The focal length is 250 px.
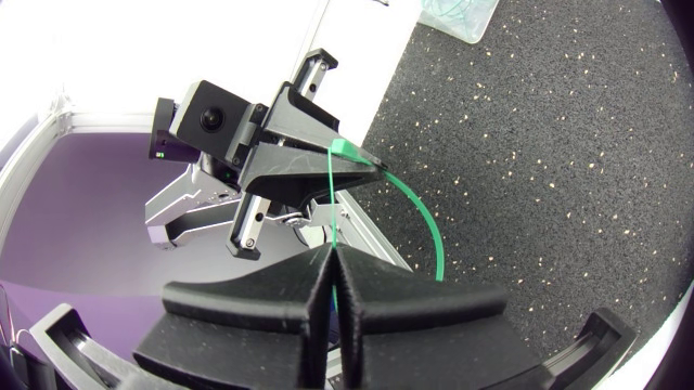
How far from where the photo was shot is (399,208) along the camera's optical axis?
0.397m

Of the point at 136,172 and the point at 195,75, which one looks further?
the point at 136,172

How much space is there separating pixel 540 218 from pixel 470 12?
26.6 cm

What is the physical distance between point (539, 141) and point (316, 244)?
21.46 inches

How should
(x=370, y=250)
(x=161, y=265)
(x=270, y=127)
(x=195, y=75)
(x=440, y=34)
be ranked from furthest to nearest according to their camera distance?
1. (x=161, y=265)
2. (x=195, y=75)
3. (x=370, y=250)
4. (x=440, y=34)
5. (x=270, y=127)

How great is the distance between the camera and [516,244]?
238 millimetres

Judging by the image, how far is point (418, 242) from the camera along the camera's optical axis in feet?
1.201

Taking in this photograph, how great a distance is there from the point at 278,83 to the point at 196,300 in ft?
2.480

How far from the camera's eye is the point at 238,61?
59.8 cm

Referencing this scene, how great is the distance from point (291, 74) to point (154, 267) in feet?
4.081

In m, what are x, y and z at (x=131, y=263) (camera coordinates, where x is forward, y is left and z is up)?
(0.963, 1.143, -0.452)

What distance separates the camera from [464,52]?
11.31 inches

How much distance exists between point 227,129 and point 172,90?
23.34 inches

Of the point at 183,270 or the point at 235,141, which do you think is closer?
the point at 235,141

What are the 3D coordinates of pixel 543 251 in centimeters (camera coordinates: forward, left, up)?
(20.6, -24.4, -8.2)

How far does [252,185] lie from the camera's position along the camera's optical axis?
0.455 ft

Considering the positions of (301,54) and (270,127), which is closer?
(270,127)

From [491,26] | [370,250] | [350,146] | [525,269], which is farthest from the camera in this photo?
[370,250]

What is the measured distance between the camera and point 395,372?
0.030m

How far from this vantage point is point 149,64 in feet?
1.515

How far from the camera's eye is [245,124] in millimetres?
157

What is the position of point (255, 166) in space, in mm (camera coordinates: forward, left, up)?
(137, 47, 10)

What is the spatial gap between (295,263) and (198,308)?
3.7cm
